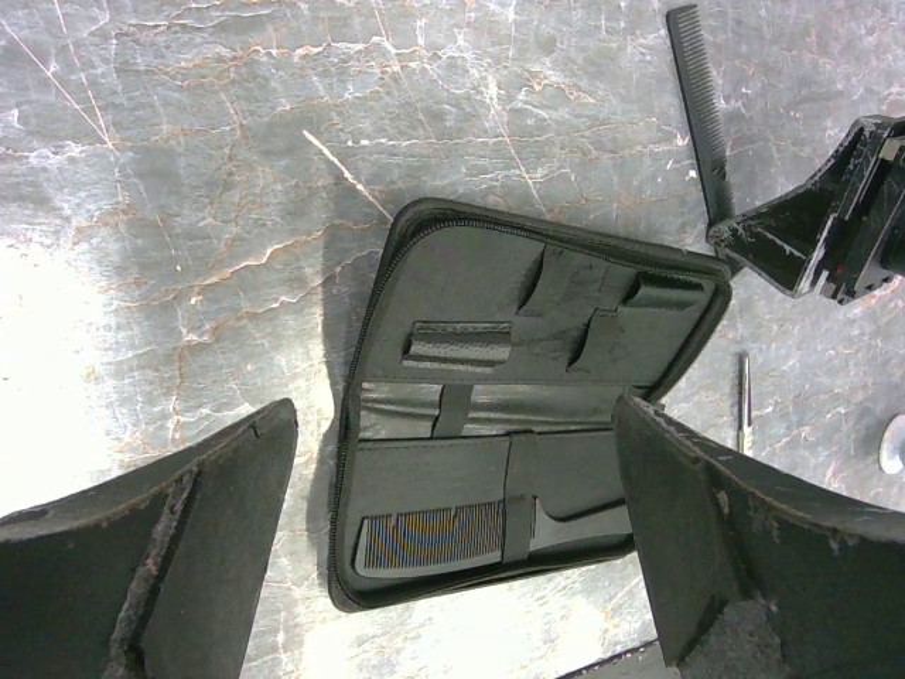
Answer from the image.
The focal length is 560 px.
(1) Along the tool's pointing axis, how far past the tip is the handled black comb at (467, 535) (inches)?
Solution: ~1.3 in.
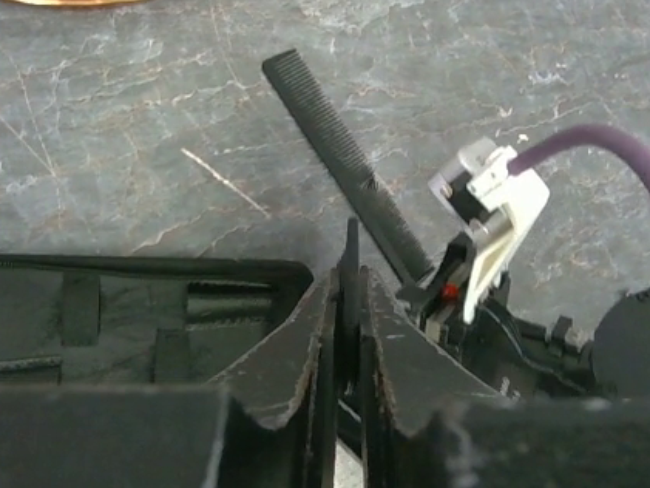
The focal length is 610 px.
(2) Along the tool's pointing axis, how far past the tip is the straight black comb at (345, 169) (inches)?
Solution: ~8.0 in.
